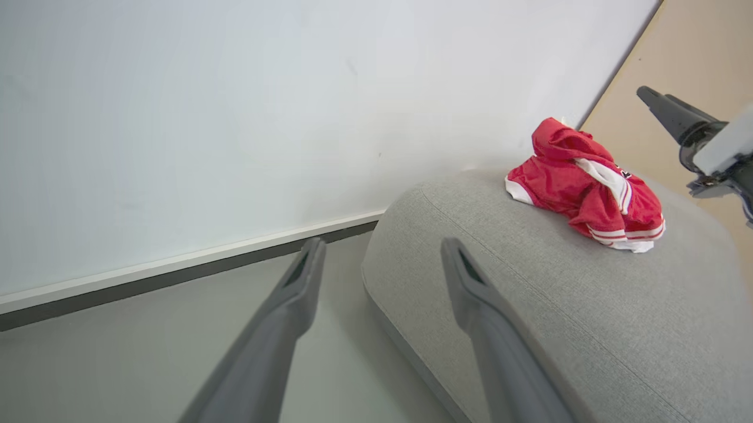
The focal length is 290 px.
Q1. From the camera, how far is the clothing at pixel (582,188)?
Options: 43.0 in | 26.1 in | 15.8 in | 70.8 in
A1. 15.8 in

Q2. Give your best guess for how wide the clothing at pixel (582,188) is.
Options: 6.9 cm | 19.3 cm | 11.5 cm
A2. 11.5 cm

